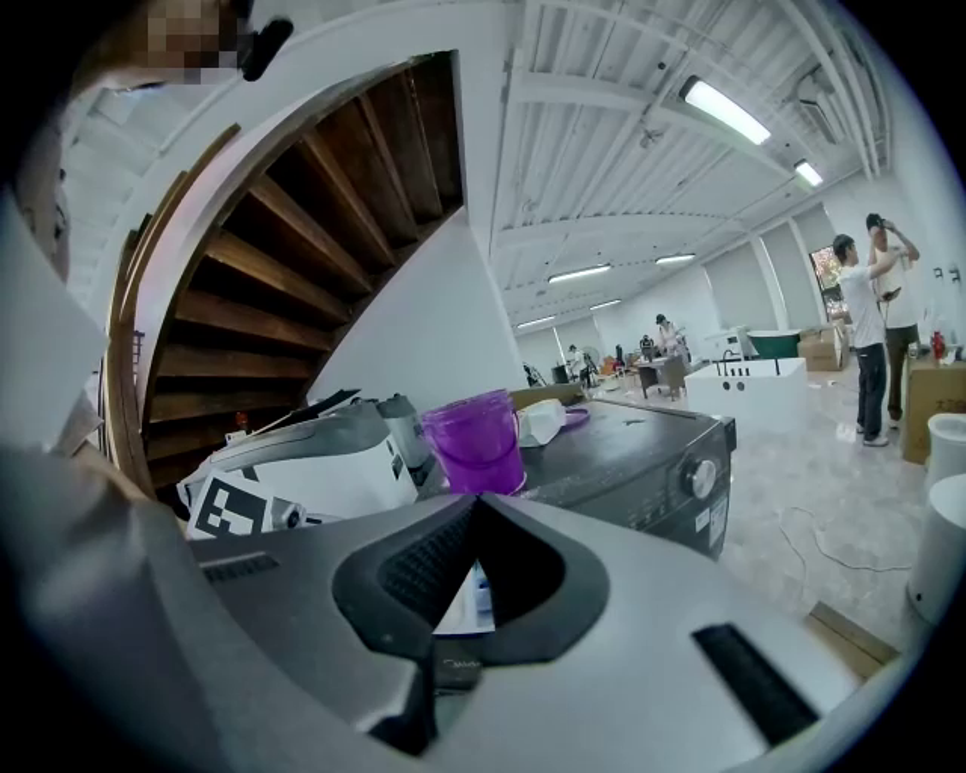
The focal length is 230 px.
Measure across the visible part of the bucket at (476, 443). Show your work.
Actual span ≈ 13.4 cm
Edge pixels: (437, 459), (516, 439)
Apparent span = √((516 − 437)² + (459 − 439)²) = 81 px
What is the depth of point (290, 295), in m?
0.964
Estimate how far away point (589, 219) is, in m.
2.359
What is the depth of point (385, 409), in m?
1.206
